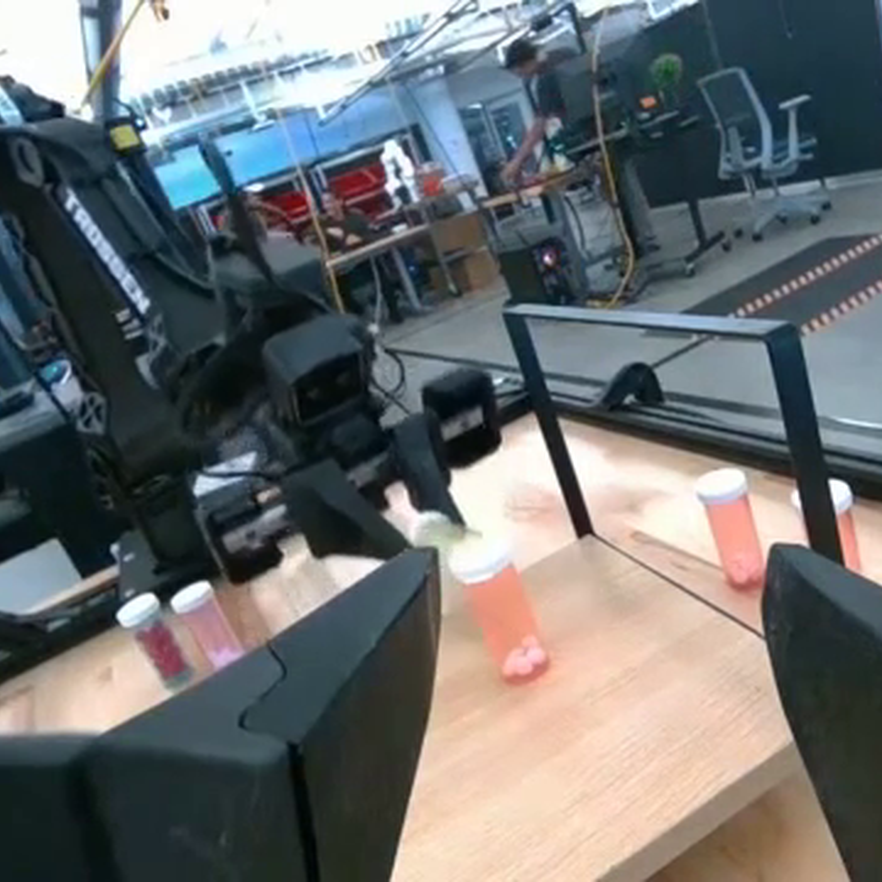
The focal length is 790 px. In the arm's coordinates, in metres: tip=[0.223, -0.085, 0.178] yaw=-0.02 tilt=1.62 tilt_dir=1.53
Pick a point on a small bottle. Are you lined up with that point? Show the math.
Small bottle: pixel (736, 515)
Spot straight below the gripper: below the image
Offset right in the image ≈ 0.053 m
Offset up in the image ≈ 0.261 m
Image right, in the arm's axes = (cos(yaw), sin(yaw)) = (cos(-0.02), sin(-0.02)) = (1.000, -0.020)
Image up, in the arm's axes = (-sin(yaw), cos(yaw)) = (0.020, 1.000)
Move = offset right × image right + offset up × image up = 0.053 × (1.000, -0.020) + 0.261 × (0.020, 1.000) = (0.058, 0.260) m
Target = tip + move = (0.223, -0.085) + (0.058, 0.260) = (0.281, 0.175) m
Distance to move = √(0.058² + 0.260²) = 0.266 m
Lined up (within 0.02 m)? 0.266 ≥ 0.02, so no
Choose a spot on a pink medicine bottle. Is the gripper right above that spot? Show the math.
Pink medicine bottle: pixel (197, 608)
Spot straight below the gripper: below the image
Offset right in the image ≈ -0.246 m
Offset up in the image ≈ 0.301 m
Image right, in the arm's axes = (cos(yaw), sin(yaw)) = (cos(-0.02), sin(-0.02)) = (1.000, -0.020)
Image up, in the arm's axes = (-sin(yaw), cos(yaw)) = (0.020, 1.000)
Move = offset right × image right + offset up × image up = -0.246 × (1.000, -0.020) + 0.301 × (0.020, 1.000) = (-0.240, 0.306) m
Target = tip + move = (0.223, -0.085) + (-0.240, 0.306) = (-0.017, 0.221) m
Distance to move = √((-0.240)² + 0.306²) = 0.389 m
Lined up (within 0.02 m)? 0.389 ≥ 0.02, so no
